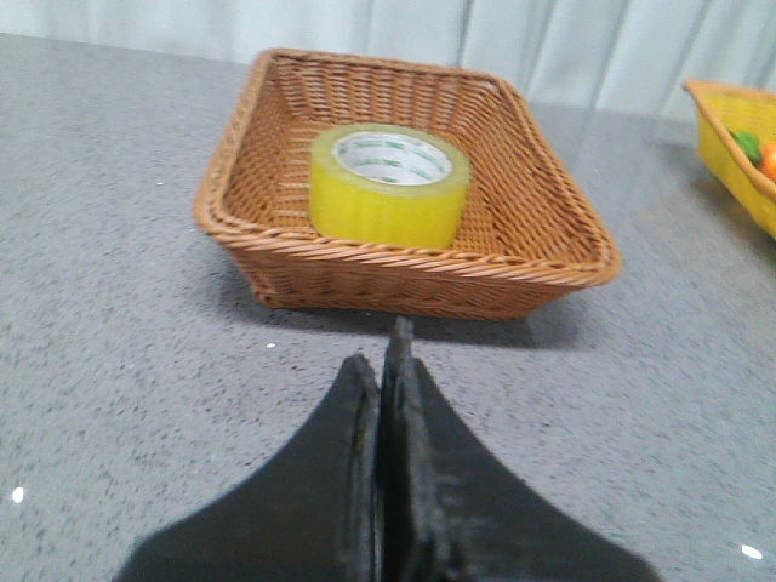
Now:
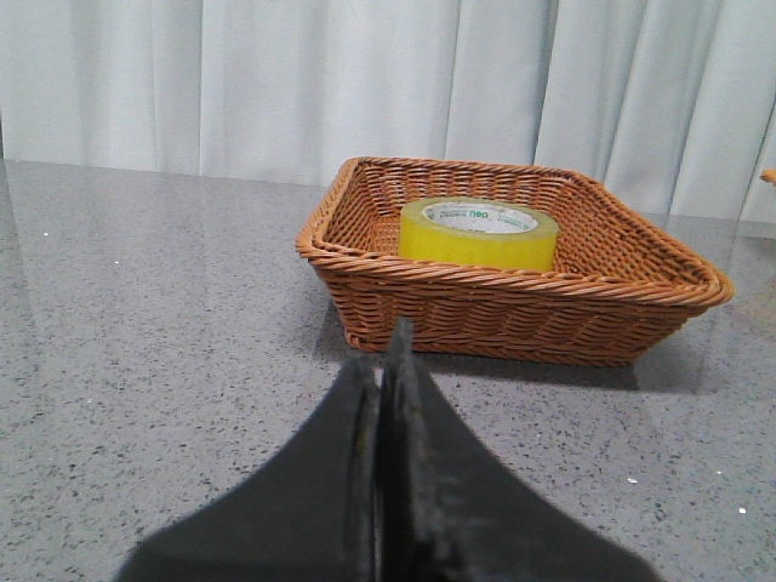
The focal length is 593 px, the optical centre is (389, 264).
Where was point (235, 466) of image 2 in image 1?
[135, 455]
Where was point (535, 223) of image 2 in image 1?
[448, 166]
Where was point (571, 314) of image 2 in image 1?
[469, 286]
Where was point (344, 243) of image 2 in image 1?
[252, 177]
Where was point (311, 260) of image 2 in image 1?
[209, 234]
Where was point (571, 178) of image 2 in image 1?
[495, 85]
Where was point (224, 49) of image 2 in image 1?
out of view
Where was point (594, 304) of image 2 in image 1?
[490, 282]
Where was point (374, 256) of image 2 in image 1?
[275, 233]
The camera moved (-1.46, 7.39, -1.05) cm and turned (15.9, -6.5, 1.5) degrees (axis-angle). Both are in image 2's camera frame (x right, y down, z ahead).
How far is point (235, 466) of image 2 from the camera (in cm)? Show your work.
Match in image 1: (135, 455)
Lens distortion: small
With the camera's turn undone = (135, 455) rotated by (-15.9, 6.5, -1.5) degrees = (190, 653)
Disparity in y = 653 − 466 = 187 px
Pixels from centre = 653 − 264 = 389 px
Depth = (focal length × move down − pixels from centre × move ahead) ÷ disparity = (593 × 7.39 − 389 × (-1.05)) ÷ 187 = (4382.27 − (-408.45)) ÷ 187 = 4790.72 ÷ 187 = 25.6 cm
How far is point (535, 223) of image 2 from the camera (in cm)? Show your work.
Match in image 1: (448, 166)
Lens distortion: small
With the camera's turn undone = (448, 166) rotated by (-15.9, 6.5, -1.5) degrees = (516, 329)
Disparity in y = 329 − 223 = 106 px
Pixels from centre = 329 − 264 = 65 px
Depth = (focal length × move down − pixels from centre × move ahead) ÷ disparity = (593 × 7.39 − 65 × (-1.05)) ÷ 106 = (4382.27 − (-68.25)) ÷ 106 = 4450.52 ÷ 106 = 42.0 cm
